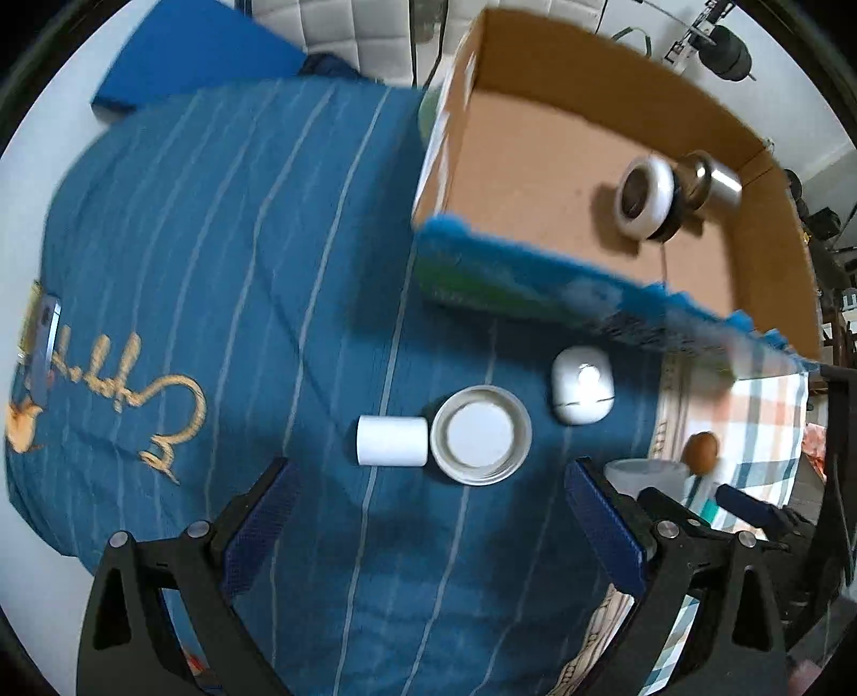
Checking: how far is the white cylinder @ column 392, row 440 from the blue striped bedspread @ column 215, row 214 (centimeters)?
25.8cm.
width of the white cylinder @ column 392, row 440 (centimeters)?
4.7cm.
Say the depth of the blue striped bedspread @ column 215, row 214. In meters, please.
0.233m.
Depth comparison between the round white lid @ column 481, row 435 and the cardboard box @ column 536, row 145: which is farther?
The cardboard box.
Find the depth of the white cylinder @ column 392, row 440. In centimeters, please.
20.6cm.
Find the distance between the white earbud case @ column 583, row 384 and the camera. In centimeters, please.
21.4cm.
